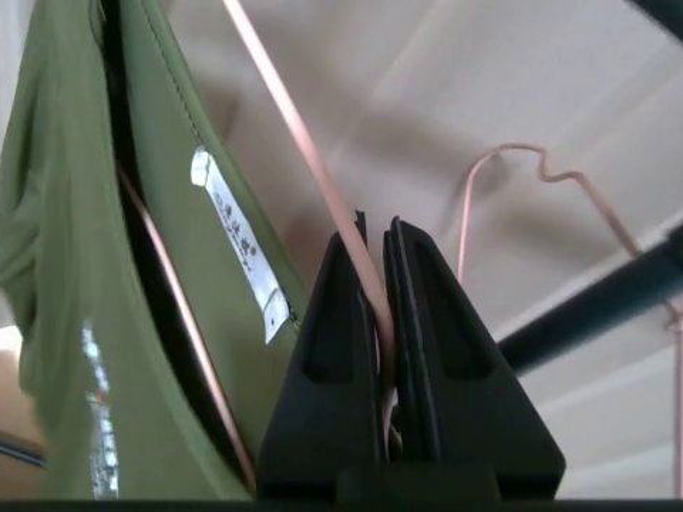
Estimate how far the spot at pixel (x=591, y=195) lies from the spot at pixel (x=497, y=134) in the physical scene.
0.135 m
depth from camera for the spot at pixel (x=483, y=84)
0.395 m
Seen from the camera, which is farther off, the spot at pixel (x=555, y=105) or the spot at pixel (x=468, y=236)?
the spot at pixel (x=468, y=236)
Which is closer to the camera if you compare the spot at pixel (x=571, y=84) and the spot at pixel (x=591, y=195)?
the spot at pixel (x=571, y=84)
